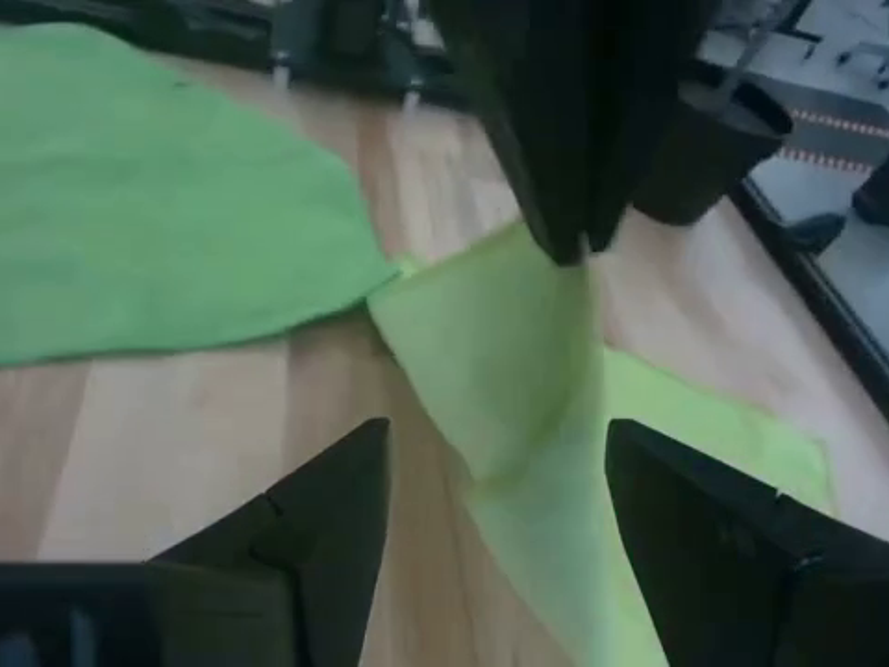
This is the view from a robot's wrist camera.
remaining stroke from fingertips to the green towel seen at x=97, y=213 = 24.3 cm.
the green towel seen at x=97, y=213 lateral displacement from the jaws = Left 20.5 cm.
